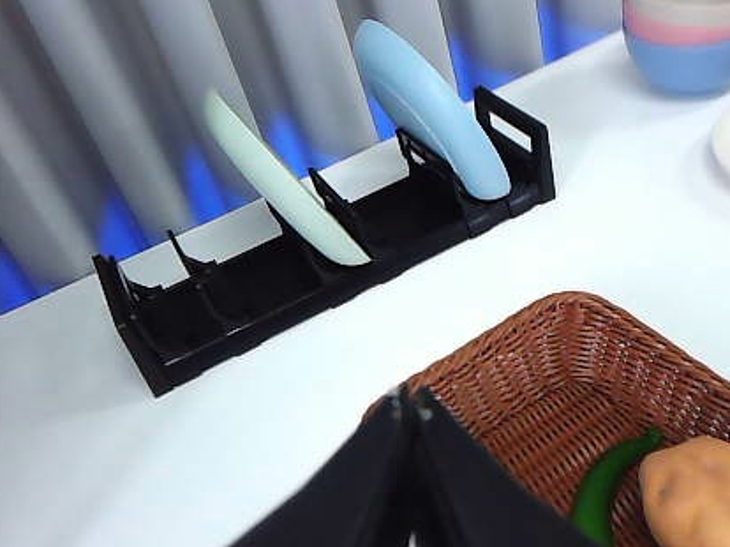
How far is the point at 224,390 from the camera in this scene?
65.2 cm

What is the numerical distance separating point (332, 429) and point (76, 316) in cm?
31.8

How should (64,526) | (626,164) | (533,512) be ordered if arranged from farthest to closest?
(626,164) > (64,526) > (533,512)

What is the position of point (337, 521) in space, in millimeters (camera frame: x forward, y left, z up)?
(88, 3, -27)

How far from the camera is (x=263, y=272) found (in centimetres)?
72.8

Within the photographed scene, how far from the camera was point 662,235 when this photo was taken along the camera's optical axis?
669 mm

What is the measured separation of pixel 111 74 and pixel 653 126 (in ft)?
1.739

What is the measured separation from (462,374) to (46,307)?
1.524ft

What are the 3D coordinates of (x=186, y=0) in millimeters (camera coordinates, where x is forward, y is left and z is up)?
(740, 163, 250)

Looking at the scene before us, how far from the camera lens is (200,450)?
608 mm

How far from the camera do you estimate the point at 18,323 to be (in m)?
0.790

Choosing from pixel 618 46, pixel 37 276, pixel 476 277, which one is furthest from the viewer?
pixel 618 46

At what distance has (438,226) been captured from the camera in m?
0.721

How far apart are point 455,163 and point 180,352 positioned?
27.6cm

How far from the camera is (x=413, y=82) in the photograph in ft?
2.037

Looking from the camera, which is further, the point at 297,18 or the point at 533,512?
the point at 297,18

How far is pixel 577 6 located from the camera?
96.3 centimetres

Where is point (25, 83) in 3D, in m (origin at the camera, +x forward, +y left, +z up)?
(0.751, 0.309, 0.174)

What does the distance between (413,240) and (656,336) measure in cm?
26.5

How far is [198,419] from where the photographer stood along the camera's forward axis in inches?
25.00

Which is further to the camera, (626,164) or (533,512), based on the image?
(626,164)

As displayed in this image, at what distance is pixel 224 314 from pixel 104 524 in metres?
0.192

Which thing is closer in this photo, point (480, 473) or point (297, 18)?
point (480, 473)
